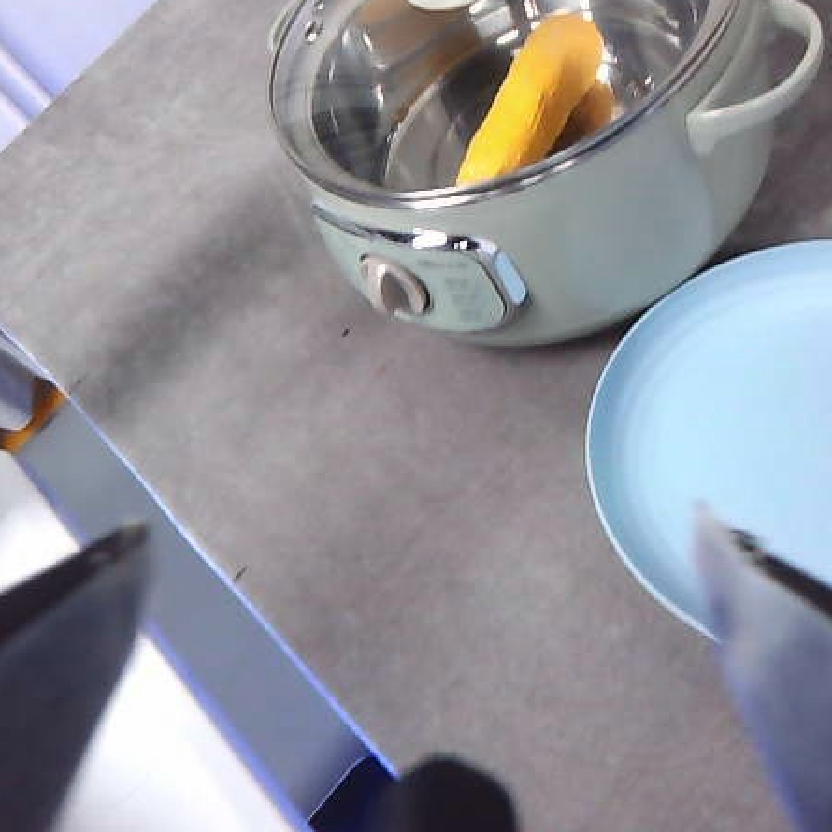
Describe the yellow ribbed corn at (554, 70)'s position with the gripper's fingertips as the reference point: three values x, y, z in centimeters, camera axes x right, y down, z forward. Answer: [6.5, -19.0, 31.1]
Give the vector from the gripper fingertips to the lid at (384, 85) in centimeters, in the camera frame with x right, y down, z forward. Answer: [-2.7, -19.9, 36.0]
